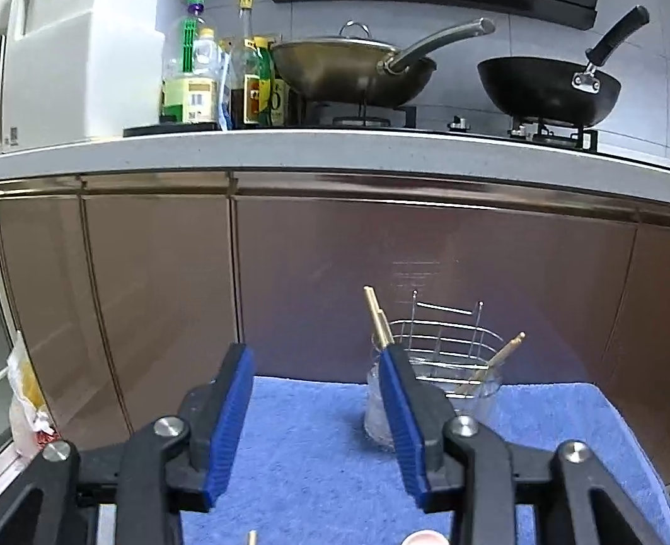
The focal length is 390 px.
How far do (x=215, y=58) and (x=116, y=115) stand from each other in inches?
9.35

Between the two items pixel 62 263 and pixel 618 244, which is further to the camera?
pixel 62 263

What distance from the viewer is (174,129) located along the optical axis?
1.616ft

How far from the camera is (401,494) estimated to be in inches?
13.75

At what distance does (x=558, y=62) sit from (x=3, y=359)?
1.43 metres

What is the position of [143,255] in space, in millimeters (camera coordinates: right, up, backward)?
(-274, 22, -507)

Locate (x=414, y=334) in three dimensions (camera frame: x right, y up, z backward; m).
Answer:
(0.105, -0.082, -0.501)

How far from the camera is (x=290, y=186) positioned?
452 millimetres

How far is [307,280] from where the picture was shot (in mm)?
491

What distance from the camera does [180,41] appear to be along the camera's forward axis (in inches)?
23.19

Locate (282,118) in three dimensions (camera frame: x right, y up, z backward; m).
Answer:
(-0.124, 0.365, -0.862)

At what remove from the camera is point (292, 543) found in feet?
0.95

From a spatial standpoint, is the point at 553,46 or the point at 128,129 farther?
the point at 553,46

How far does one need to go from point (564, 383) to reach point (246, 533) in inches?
19.31

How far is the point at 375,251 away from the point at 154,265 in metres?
0.31

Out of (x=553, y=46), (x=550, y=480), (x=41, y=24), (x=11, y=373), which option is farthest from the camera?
(x=553, y=46)

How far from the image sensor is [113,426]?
0.65 metres

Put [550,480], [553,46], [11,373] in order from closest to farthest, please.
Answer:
[550,480] → [11,373] → [553,46]

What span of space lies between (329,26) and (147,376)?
2.992ft

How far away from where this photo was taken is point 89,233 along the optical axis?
0.51 meters

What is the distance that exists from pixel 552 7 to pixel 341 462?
1.10m

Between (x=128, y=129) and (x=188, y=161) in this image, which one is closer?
(x=188, y=161)

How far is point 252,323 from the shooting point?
523 millimetres
